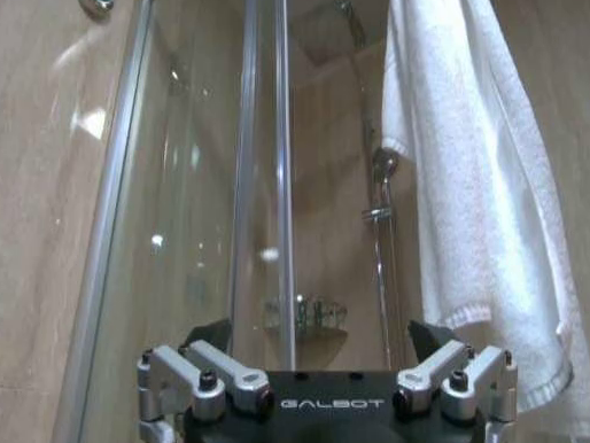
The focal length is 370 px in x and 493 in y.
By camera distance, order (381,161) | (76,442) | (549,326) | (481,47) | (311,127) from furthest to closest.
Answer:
1. (311,127)
2. (381,161)
3. (76,442)
4. (481,47)
5. (549,326)

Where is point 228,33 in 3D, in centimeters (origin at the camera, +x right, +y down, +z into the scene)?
(-14.8, -31.5, 82.3)

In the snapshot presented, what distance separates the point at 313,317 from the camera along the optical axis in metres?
1.42

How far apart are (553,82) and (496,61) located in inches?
36.56

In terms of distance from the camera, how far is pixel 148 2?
40.28 inches

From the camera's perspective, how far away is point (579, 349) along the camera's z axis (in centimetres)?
42.2

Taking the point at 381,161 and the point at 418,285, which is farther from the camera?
the point at 381,161

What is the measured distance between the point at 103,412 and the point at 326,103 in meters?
1.35

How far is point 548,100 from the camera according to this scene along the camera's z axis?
1.23 meters

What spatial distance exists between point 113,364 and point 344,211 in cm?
102.3

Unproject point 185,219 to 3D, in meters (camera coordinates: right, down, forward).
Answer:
(-0.213, -0.003, 0.725)

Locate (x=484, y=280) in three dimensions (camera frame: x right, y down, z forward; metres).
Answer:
(0.225, 0.052, 0.438)

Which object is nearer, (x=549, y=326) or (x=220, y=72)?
(x=549, y=326)

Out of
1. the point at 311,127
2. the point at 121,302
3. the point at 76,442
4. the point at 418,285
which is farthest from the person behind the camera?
the point at 311,127

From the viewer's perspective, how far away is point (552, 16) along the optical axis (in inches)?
51.00

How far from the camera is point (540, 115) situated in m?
1.22

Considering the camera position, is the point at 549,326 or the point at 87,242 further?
the point at 87,242

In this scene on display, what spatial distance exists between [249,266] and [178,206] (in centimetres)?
23.9

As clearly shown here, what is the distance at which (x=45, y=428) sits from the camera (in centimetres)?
66.5

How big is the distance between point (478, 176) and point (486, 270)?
0.338 ft

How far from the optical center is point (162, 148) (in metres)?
0.86

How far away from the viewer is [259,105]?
2.245 feet

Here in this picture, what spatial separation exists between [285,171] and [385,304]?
2.744ft
